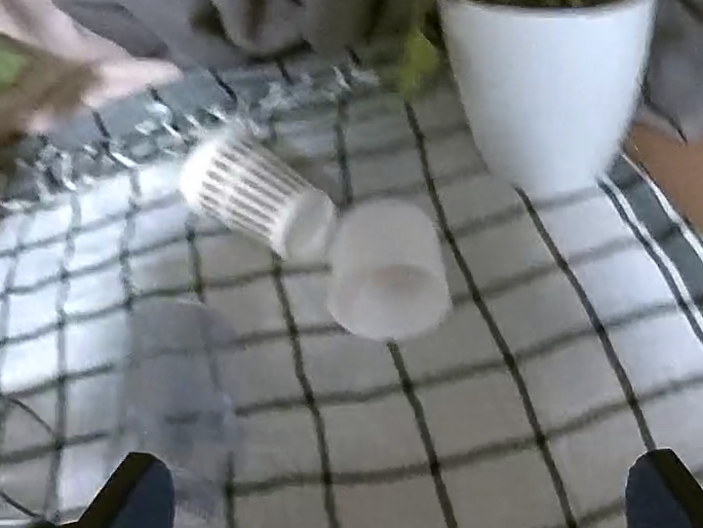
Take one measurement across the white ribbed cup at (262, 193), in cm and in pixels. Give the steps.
Real span ≈ 5.4 cm
Opposite edges: (242, 231), (280, 161)
Apparent span = √((280 − 242)² + (231 − 161)²) = 80 px
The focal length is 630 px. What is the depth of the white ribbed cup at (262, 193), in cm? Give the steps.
Distance from the camera = focal length × real span ÷ apparent span = 630 × 5.4 ÷ 80 = 42.5 cm
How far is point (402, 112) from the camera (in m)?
0.520
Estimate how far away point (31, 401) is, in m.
0.393
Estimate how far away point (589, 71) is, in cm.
34.9
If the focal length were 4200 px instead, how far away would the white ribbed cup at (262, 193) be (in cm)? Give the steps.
Distance from the camera = focal length × real span ÷ apparent span = 4200 × 5.4 ÷ 80 = 283.5 cm
